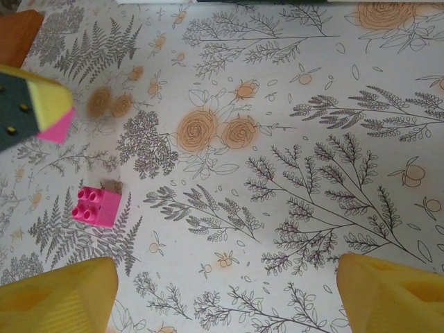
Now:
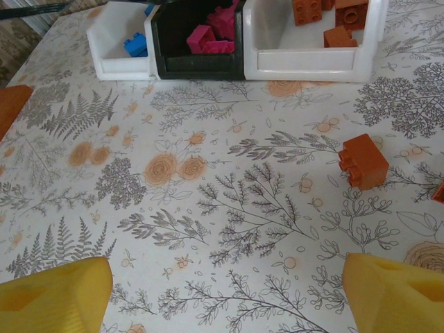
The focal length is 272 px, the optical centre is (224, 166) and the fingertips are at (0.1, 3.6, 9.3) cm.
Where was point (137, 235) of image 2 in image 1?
[168, 215]
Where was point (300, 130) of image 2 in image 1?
[408, 87]
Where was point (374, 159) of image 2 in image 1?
out of view
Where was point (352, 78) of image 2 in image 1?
out of view
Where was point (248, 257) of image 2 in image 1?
[317, 270]
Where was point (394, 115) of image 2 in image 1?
out of view
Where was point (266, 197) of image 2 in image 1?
[347, 186]
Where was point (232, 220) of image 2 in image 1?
[295, 213]
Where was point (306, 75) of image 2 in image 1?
out of view
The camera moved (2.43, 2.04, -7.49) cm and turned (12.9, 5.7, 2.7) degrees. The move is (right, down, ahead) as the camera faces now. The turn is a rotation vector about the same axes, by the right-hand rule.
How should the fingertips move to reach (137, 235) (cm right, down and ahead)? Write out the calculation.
Same point in image 1: (168, 215)
Lens distortion: small
With the camera's turn undone = (168, 215) rotated by (-12.9, -5.7, -2.7) degrees = (138, 288)
Parallax in y = 288 − 235 = 53 px
Pixels from centre = 288 − 166 = 122 px
Depth = (focal length × move down − pixels from centre × move ahead) / parallax = (272 × 2.04 − 122 × (-7.49)) / 53 = (554.88 − (-913.78)) / 53 = 1468.66 / 53 = 27.7 cm
Right of the camera = (x − centre x) × depth / focal length = (137 − 224) × 27.7 / 272 = -8.9 cm
Down from the camera = (y − centre y) × depth / focal length = (235 − 166) × 27.7 / 272 = 7.0 cm
From the fingertips = (right, down, depth) − fingertips = (-8.9, 7.0, 27.7) − (0.1, 3.6, 9.3) = (-9.0, 3.4, 18.4) cm
Would closing now pinch that exact spot? no
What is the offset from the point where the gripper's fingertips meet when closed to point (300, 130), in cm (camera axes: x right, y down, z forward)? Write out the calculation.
Same point in image 1: (408, 87)
Lens distortion: small
With the camera's turn undone = (408, 87) rotated by (-12.9, -5.7, -2.7) degrees = (363, 146)
Parallax in x = 363 − 300 = 63 px
Pixels from centre = 363 − 224 = 139 px
Depth = (focal length × move right − pixels from centre × move ahead) / parallax = (272 × 2.43 − 139 × (-7.49)) / 63 = (660.96 − (-1041.11)) / 63 = 1702.07 / 63 = 27.0 cm
Right of the camera = (x − centre x) × depth / focal length = (300 − 224) × 27.0 / 272 = 7.5 cm
Down from the camera = (y − centre y) × depth / focal length = (130 − 166) × 27.0 / 272 = -3.6 cm
From the fingertips = (right, down, depth) − fingertips = (7.5, -3.6, 27.0) − (0.1, 3.6, 9.3) = (7.4, -7.2, 17.7) cm
Would closing now pinch that exact spot? no
